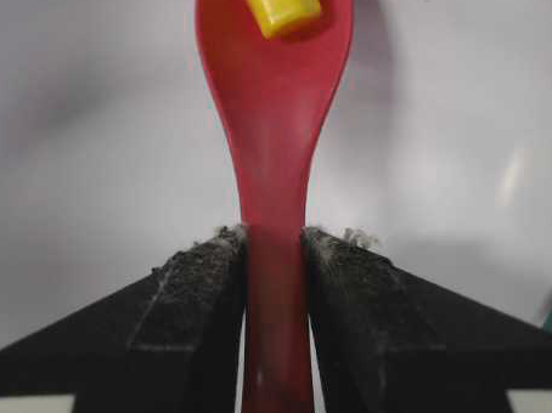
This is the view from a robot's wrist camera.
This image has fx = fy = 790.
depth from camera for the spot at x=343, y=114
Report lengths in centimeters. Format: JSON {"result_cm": 23.2}
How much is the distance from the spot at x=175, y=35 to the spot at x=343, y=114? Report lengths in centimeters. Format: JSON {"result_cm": 5.4}
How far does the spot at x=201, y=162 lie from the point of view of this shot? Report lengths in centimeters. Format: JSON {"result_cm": 23.6}
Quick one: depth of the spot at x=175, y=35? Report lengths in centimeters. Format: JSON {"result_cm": 23.0}
